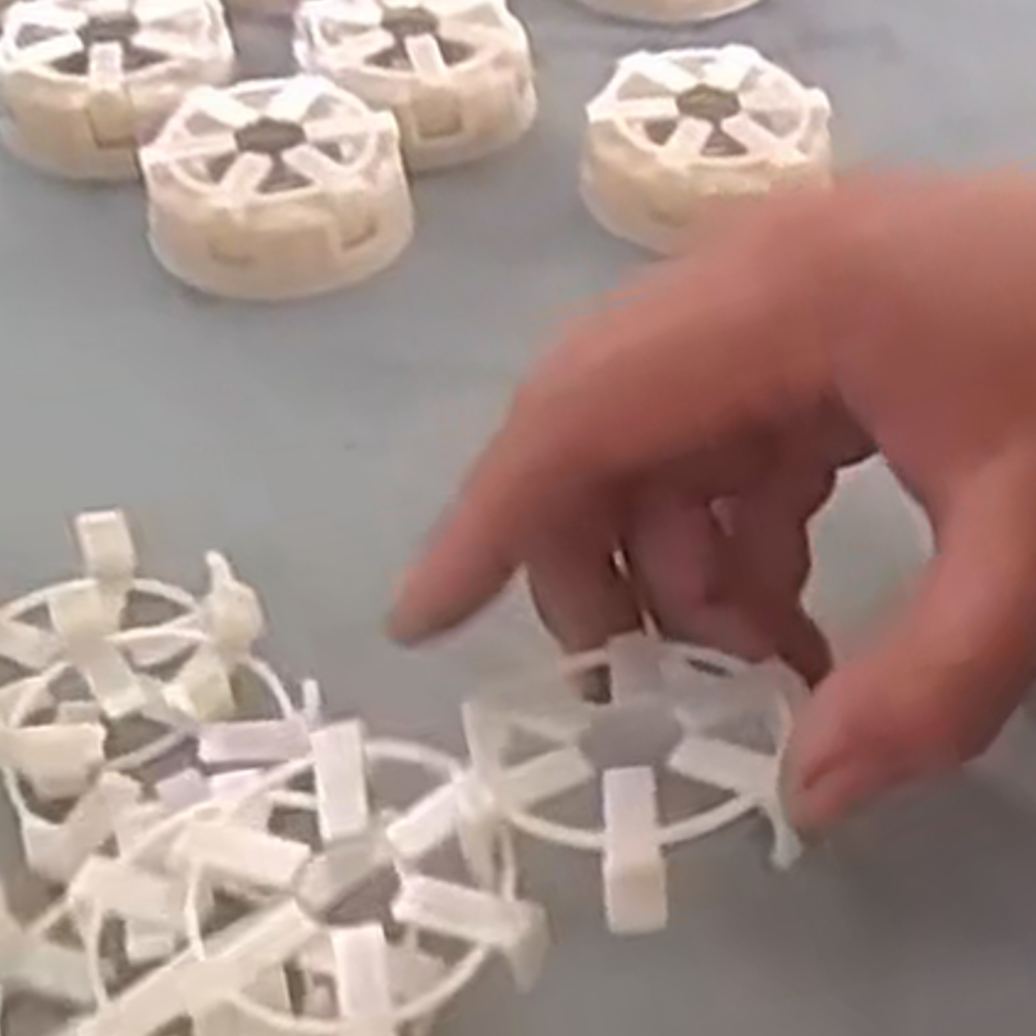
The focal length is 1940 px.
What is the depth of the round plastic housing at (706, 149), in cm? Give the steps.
Edge pixels: (580, 152), (833, 152)
Real span ≈ 6.5 cm
Span in pixels = 833 - 580 = 253 px
Distance = focal length * real span / span in pixels = 1940 * 6.5 / 253 = 49.8 cm
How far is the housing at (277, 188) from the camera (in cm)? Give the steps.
Edge pixels: (144, 188), (411, 188)
Real span ≈ 6.6 cm
Span in pixels = 411 - 144 = 267 px
Distance = focal length * real span / span in pixels = 1940 * 6.6 / 267 = 48.0 cm
